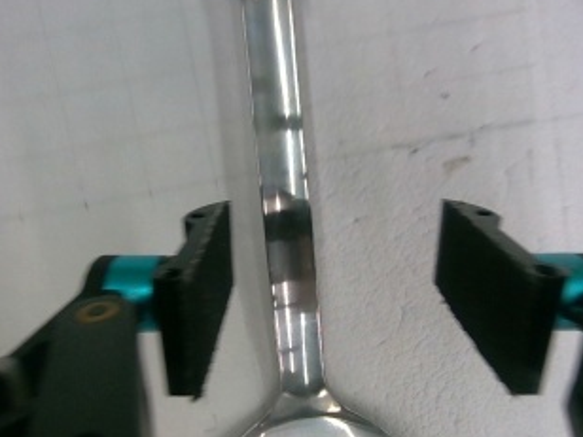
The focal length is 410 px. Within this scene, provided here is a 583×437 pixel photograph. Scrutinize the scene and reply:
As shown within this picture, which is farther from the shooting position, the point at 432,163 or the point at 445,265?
the point at 432,163

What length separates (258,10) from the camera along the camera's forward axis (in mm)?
141

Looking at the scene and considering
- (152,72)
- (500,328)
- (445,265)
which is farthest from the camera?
(152,72)

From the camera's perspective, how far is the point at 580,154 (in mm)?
151

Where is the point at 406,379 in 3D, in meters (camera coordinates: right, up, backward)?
(0.044, -0.062, -0.159)

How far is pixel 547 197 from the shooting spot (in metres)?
0.153

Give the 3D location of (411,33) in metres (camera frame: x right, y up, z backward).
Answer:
(0.042, 0.065, -0.144)

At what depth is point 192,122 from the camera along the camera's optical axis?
5.70 inches

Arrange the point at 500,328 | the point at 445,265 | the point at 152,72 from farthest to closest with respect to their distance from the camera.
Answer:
the point at 152,72 > the point at 445,265 > the point at 500,328

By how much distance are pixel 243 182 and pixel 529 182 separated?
4.16 inches

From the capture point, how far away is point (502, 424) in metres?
0.163

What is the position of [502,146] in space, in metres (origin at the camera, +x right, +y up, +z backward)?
(0.077, 0.026, -0.150)

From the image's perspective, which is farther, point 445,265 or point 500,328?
point 445,265

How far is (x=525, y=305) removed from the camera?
0.069 m

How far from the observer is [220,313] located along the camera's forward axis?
3.46 inches

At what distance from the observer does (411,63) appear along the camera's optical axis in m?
0.145

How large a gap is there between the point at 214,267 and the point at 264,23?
0.097 metres

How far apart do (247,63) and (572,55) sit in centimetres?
11.7

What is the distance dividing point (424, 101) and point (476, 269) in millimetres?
82

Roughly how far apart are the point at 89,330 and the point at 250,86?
0.347ft

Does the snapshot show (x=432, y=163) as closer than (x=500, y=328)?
No

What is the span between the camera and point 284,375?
15.7cm

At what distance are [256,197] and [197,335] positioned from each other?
0.081 m
